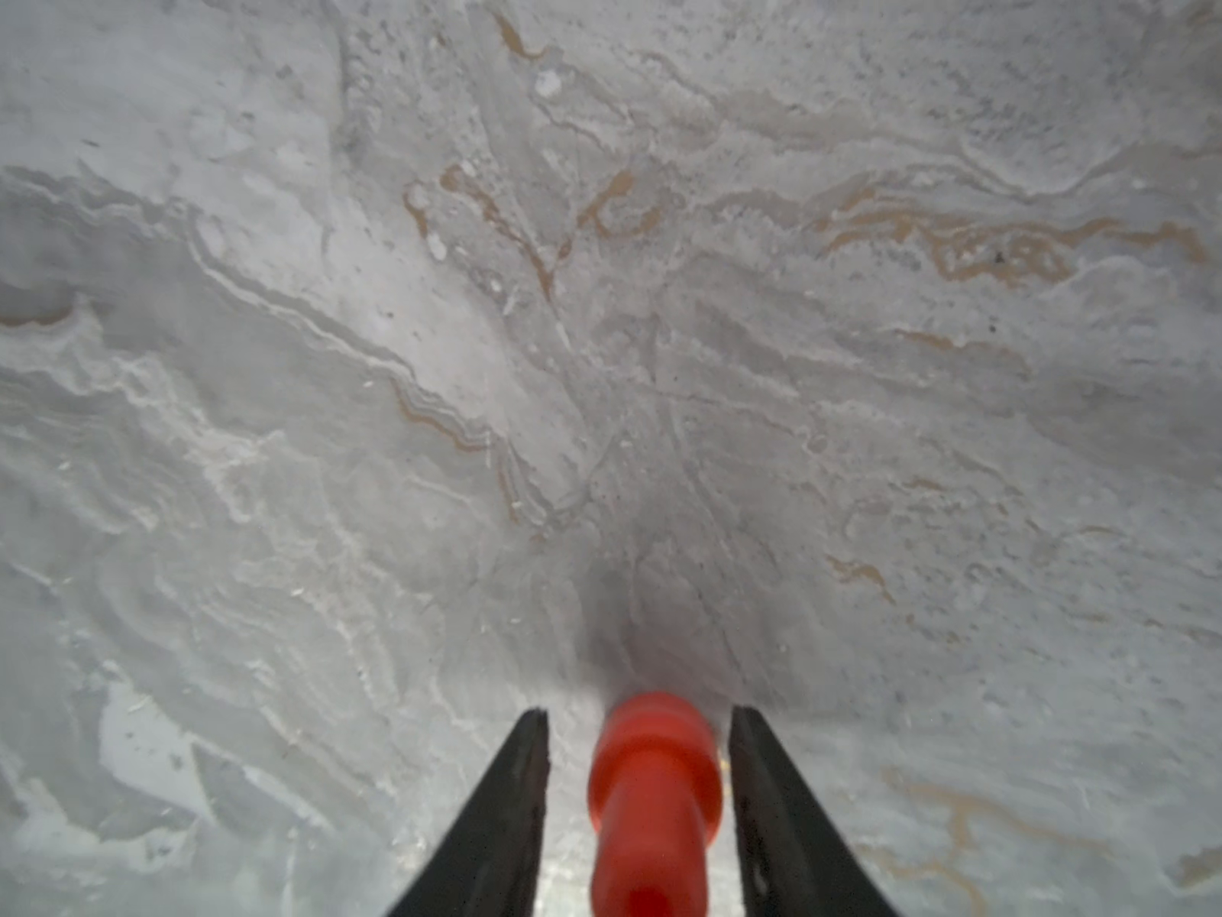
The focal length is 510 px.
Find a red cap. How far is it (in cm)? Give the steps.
Position in the image: (653, 775)
Edges: (588, 804), (722, 804)
Span in the image = 722 - 588 = 134 px
Physical span ≈ 2.4 cm
Distance = focal length × physical span / span in the image = 510 × 2.4 / 134 = 9.1 cm
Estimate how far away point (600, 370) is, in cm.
11.3
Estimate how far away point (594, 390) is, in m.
0.113
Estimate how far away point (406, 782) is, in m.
0.116
